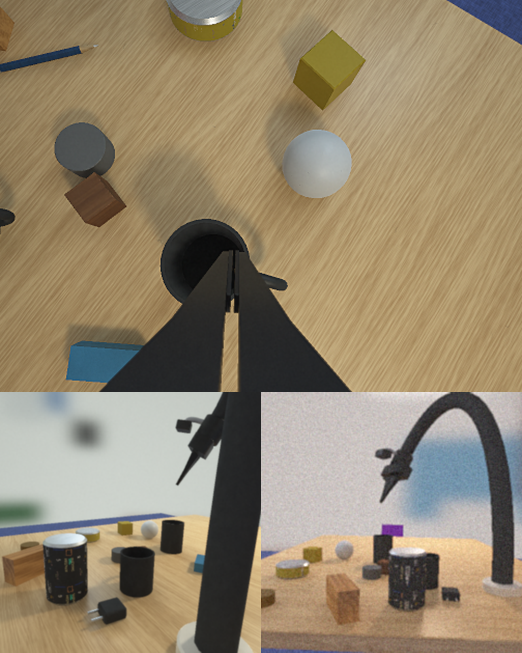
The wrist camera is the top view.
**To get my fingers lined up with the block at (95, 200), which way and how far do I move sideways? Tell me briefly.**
Probably 0.135 metres to the left.

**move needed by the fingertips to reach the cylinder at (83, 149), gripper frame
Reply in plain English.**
To get to the cylinder at (83, 149): 0.153 metres to the left, 0.015 metres up and 0.206 metres forward.

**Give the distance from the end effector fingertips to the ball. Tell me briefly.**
Around 0.179 metres, I'd say.

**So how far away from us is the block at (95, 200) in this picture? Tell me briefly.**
Depth: 0.323 metres.

